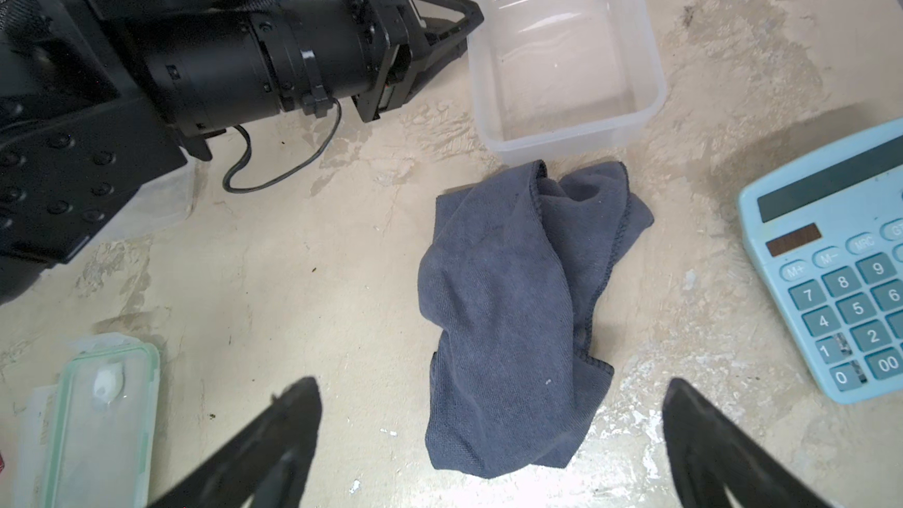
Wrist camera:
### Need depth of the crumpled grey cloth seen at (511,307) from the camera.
0.253m

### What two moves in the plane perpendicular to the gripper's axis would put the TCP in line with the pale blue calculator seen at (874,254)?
0.259m right / 0.046m down

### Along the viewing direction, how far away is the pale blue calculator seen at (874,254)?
0.239m

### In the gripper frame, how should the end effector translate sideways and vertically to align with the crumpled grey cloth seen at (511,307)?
0.012m right / 0.086m down

